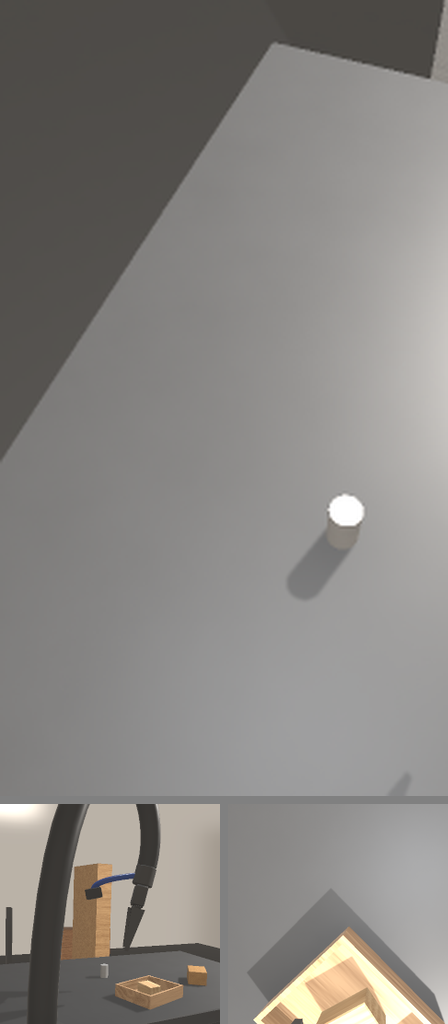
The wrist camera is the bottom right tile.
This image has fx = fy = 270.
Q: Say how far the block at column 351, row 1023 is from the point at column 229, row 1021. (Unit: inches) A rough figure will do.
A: 5 inches.
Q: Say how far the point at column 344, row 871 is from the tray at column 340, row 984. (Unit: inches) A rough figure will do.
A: 4 inches.
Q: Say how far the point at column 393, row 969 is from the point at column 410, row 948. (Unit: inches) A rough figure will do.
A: 1 inch.
